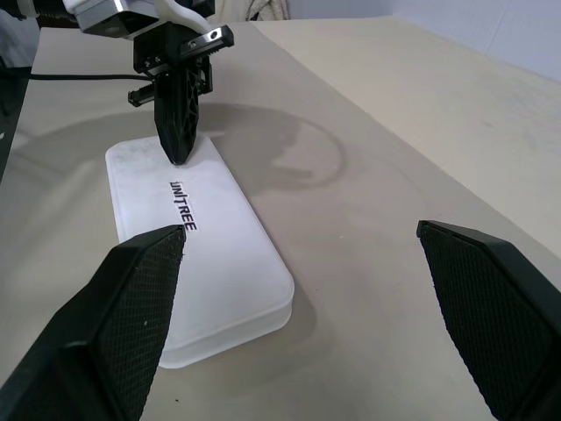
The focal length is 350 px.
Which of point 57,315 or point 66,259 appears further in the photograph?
point 66,259

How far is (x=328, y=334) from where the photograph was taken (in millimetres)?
178

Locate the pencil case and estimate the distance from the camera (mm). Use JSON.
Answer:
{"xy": [197, 246], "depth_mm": 195}

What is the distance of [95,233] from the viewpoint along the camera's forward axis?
9.04 inches

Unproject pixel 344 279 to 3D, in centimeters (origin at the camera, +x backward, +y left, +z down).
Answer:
(-20.7, -4.1, 4.1)

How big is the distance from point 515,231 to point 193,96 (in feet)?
0.864

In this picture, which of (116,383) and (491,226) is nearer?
(116,383)

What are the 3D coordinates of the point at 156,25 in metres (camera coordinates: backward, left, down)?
(-0.230, 0.080, -0.124)

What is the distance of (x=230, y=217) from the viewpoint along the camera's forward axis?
215 mm

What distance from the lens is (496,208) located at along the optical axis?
0.912 ft

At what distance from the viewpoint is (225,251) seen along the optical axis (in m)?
0.193

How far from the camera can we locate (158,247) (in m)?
0.081

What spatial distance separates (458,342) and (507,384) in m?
0.016

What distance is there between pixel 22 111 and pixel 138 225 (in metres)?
0.252

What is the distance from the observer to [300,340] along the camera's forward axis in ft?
0.577

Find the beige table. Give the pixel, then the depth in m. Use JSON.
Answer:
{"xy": [386, 174], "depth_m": 0.302}

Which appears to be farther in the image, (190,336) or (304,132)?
(304,132)

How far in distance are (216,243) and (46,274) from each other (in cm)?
10.6

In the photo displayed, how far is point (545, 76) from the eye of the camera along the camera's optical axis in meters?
0.532
